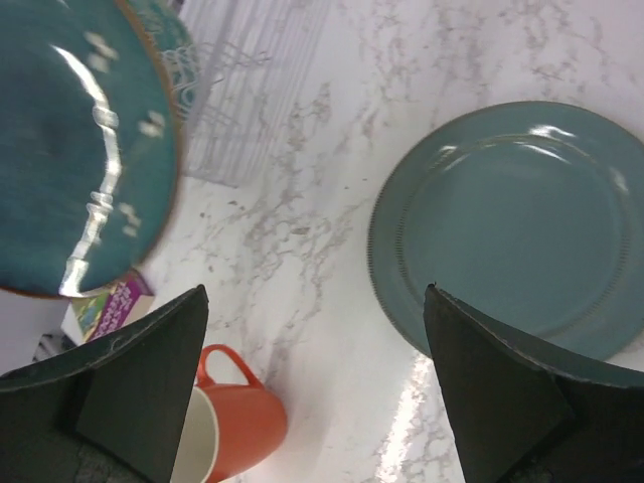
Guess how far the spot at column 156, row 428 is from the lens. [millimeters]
102

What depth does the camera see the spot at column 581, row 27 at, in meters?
0.323

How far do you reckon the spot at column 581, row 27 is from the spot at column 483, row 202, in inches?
6.5

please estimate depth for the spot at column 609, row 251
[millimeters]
266

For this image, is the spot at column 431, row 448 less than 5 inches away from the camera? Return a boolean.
False

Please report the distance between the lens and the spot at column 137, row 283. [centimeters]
57.6

